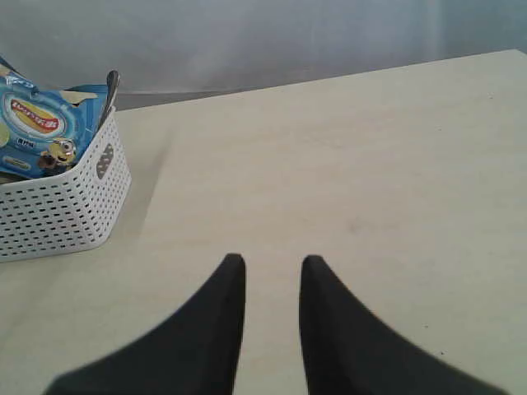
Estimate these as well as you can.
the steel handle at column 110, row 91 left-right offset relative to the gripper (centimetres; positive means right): -16.4
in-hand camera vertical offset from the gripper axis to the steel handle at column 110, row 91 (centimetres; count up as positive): 0.9
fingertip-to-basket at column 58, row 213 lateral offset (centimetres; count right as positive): -18.1
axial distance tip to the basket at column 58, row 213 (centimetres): 23.3
